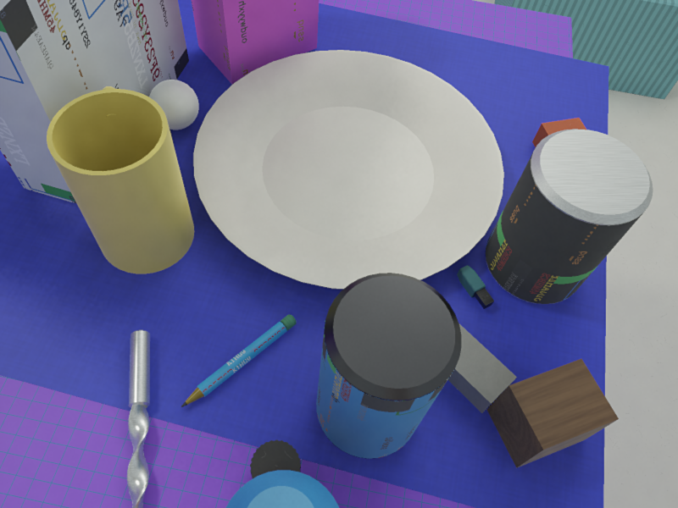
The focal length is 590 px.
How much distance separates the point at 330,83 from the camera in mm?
522

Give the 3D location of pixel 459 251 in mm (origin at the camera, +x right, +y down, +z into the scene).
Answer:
(87, -2, 425)

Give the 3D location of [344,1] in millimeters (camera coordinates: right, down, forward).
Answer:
(6, -257, 603)

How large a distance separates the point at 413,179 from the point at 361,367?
9.61 inches

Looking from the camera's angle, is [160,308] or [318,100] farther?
[318,100]

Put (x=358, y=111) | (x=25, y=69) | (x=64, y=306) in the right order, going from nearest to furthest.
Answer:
(x=25, y=69) < (x=64, y=306) < (x=358, y=111)

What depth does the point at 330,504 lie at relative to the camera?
0.27 m

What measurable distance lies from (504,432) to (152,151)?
0.27 meters

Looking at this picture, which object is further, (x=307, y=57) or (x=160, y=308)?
(x=307, y=57)

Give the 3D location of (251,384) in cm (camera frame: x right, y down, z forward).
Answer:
(-5.7, 8.5, 38.6)

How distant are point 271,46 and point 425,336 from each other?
34.6 cm

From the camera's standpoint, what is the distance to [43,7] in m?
0.34

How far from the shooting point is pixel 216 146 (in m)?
0.47

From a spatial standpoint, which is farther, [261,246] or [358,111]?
[358,111]

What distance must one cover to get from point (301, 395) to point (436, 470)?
0.314ft

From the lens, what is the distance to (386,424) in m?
0.30

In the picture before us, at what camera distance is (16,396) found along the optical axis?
0.37 m

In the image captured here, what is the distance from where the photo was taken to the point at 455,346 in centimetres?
27.8

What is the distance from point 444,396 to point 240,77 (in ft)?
1.07

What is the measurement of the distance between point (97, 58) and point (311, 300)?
220 millimetres

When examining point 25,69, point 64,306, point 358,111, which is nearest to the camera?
point 25,69

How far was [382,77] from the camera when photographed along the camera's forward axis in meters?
0.53

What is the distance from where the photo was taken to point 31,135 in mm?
390
